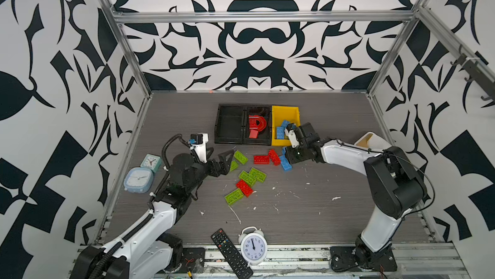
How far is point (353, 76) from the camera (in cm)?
122.5
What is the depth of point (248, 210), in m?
0.861
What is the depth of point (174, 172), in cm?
61.7
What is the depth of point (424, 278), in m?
0.729
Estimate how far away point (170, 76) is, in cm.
121.0
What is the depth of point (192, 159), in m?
0.650
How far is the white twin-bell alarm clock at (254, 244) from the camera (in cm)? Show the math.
Real size ≈ 8.8 cm
Opposite edges: (240, 248), (267, 241)
Apparent size = √((267 - 240)² + (248 - 241)²) = 28 px
Focal length ≈ 240 px
Depth = focal length × real size / apparent size = 240 × 8.8 / 28 = 75.4 cm
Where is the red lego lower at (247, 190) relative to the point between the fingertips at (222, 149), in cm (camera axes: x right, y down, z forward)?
8.7, 16.1, 5.8
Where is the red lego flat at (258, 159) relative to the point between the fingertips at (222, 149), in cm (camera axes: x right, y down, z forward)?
13.3, 6.1, 14.9
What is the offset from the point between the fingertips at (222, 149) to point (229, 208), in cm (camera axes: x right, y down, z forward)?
2.0, 21.7, 3.5
